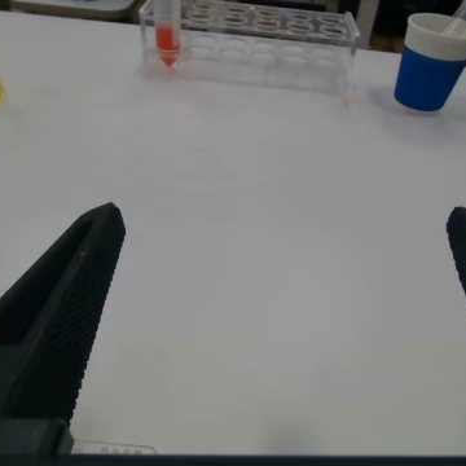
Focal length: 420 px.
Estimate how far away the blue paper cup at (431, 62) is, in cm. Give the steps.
True span ≈ 6.5 cm
Endpoints: (402, 57), (463, 69)
Span in pixels = √((463 - 402)² + (69 - 57)²) = 62 px
Depth = focal length × true span / span in pixels = 420 × 6.5 / 62 = 44.0 cm
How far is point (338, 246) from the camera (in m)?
0.322
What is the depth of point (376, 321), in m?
0.275
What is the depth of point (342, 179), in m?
0.384
